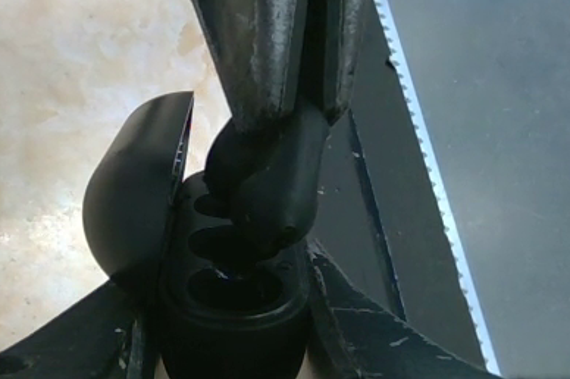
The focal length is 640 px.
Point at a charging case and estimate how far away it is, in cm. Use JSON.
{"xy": [234, 322], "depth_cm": 9.0}
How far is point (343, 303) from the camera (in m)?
0.10
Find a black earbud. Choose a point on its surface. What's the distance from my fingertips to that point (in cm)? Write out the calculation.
Where the fingertips would meet: at (232, 250), depth ≈ 14.9 cm
Black earbud: at (266, 175), depth ≈ 9.2 cm
Ahead = object depth - fingertip depth = 9.2 - 14.9 = -5.7 cm
Right of the fingertips ≈ 0.5 cm
Down from the fingertips ≈ -1.8 cm
Distance = √(ahead² + right² + down²) = √((-5.7)² + 0.5² + (-1.8)²) = 6.0 cm
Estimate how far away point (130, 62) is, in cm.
38.4
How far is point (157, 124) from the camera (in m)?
0.12
